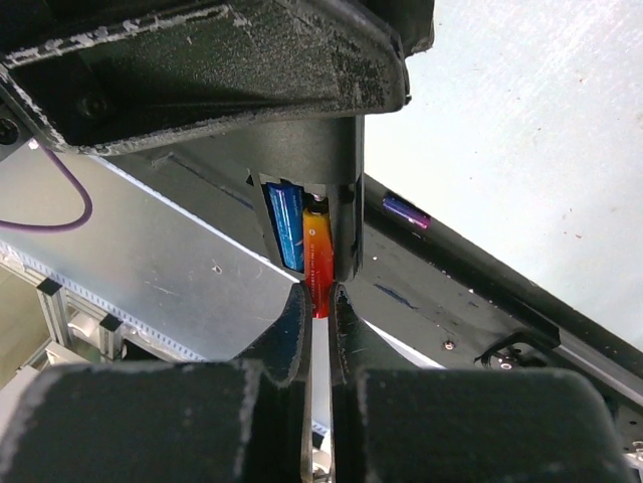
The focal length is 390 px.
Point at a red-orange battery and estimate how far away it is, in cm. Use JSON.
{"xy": [317, 242], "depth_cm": 13.1}
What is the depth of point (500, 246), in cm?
31.1
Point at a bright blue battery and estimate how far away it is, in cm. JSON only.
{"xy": [286, 201], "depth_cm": 12.2}
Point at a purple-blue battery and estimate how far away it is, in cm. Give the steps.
Location: (392, 203)
Edges: (383, 199), (429, 223)
Size in the image = sqrt((429 - 383)^2 + (223 - 199)^2) = 52 px
True size ≈ 4.4 cm
Distance from the camera = focal length * true size / size in the image = 390 * 4.4 / 52 = 33.0 cm
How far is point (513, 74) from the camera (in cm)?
22.7
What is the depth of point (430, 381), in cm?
3.3
